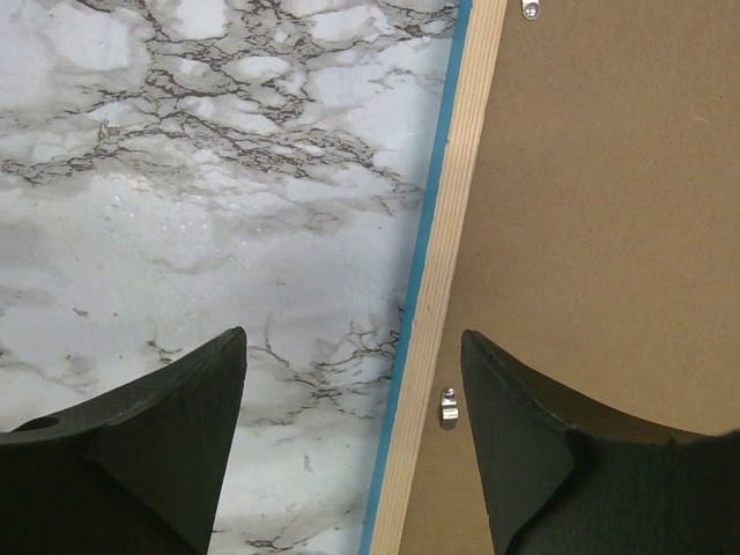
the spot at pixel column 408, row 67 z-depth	20.0 cm
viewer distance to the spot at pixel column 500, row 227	21.1 cm
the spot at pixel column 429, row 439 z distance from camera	23.0 cm
